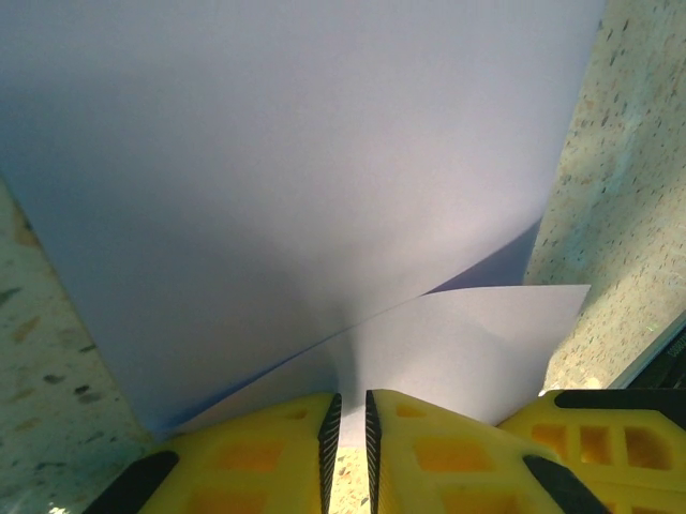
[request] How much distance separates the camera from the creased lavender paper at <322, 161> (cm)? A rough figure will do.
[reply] 6 cm
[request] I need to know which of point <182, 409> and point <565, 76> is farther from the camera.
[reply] point <565, 76>
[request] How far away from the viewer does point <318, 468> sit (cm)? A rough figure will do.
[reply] 7 cm
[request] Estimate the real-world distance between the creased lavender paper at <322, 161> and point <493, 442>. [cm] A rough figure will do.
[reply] 5 cm
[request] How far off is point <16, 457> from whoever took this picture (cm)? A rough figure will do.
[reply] 6 cm
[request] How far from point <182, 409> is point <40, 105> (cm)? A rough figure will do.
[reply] 5 cm
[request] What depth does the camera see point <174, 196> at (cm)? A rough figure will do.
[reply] 5 cm
